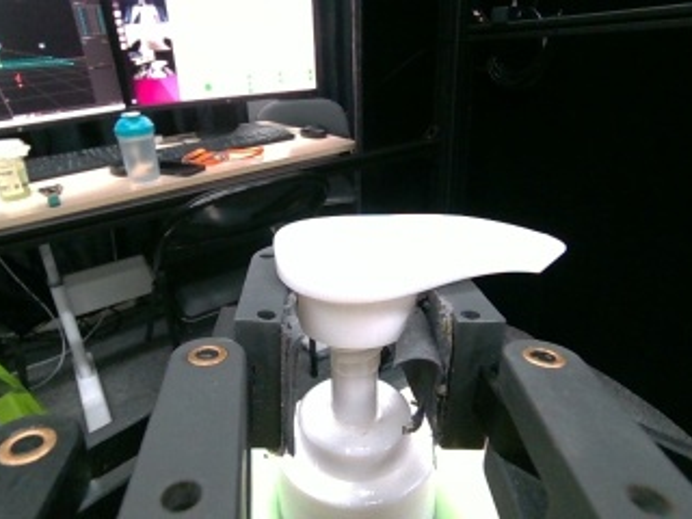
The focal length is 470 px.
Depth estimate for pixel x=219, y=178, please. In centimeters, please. 112.7 centimeters
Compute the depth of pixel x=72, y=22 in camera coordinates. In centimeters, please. 121.0 centimeters
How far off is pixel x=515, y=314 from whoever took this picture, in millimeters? 1463 millimeters
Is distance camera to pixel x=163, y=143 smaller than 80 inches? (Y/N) Y
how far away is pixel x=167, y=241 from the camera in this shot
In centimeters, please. 100.8 centimeters
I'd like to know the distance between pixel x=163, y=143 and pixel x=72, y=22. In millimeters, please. 402 millimeters
